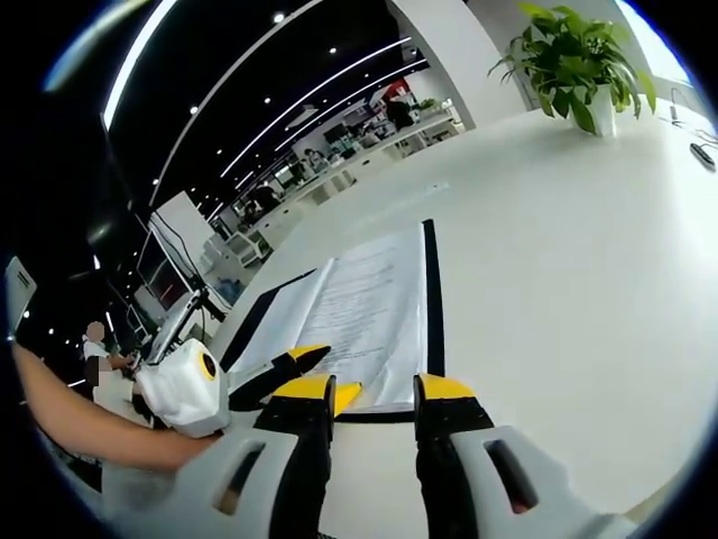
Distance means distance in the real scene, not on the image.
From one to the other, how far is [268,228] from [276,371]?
290.1 centimetres

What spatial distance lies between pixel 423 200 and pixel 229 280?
3.926 m

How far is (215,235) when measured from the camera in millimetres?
3312

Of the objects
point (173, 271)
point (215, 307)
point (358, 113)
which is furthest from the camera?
point (358, 113)

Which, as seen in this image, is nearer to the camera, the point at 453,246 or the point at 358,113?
the point at 453,246

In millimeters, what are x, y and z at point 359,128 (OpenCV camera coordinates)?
(-201, -3134, 4402)

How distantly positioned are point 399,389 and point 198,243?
4.734 meters

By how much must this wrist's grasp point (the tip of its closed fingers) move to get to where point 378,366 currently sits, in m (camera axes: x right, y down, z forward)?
(0.005, 0.021, 0.076)

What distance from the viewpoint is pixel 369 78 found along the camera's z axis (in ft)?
15.405

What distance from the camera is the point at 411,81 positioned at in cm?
466.8

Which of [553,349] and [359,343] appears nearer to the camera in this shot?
[553,349]

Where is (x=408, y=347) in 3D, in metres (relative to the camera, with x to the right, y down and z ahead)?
(0.036, 0.065, 0.202)

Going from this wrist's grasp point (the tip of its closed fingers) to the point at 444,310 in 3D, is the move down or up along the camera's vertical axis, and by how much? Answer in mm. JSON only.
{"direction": "up", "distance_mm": 26}

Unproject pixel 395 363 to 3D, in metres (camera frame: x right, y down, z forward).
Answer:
(0.023, 0.077, 0.195)

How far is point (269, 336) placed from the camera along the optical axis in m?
0.386

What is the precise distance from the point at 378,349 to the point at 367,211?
475mm

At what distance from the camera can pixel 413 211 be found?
461 mm

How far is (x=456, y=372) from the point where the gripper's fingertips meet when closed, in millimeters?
82

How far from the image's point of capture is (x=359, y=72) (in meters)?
4.514

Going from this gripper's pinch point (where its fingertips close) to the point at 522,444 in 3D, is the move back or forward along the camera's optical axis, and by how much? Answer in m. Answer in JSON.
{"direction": "back", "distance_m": 0.080}

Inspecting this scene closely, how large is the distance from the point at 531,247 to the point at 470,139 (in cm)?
69.2

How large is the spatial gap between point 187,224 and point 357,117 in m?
4.084

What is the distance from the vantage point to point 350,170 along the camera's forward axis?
233.2 cm

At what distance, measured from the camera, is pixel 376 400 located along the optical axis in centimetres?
17.5

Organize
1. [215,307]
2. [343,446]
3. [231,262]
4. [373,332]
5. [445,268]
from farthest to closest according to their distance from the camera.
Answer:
[231,262] → [215,307] → [445,268] → [373,332] → [343,446]

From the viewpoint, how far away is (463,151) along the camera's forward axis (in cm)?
62.3

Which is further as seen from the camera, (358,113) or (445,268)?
(358,113)
